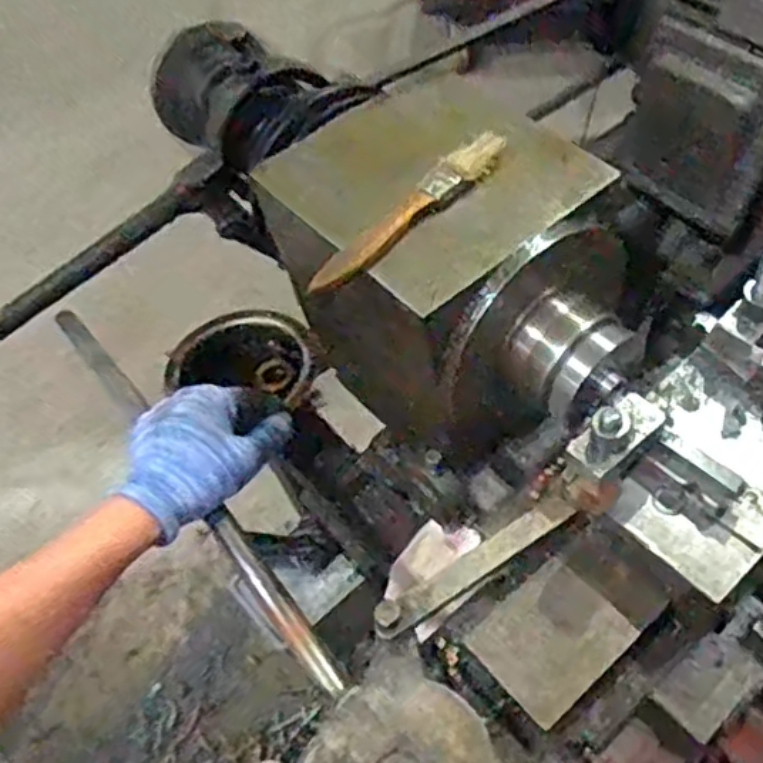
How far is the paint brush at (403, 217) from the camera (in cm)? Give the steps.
Opposite edges: (307, 287), (505, 136)
Actual span parallel to the image plane ~ 14.0 cm
Span in pixels = sqrt((505 - 307)**2 + (287 - 136)**2) = 249 px
Focal length ~ 810 px
Distance = focal length * actual span / span in pixels = 810 * 14.0 / 249 = 45.5 cm
